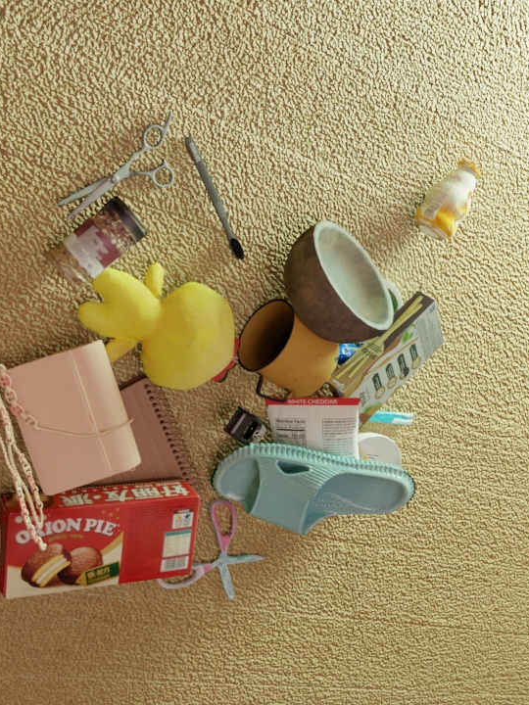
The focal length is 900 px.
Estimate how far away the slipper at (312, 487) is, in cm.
119.4
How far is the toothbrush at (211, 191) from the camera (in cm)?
109.2
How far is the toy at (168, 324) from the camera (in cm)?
107.1
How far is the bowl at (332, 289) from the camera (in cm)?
113.9
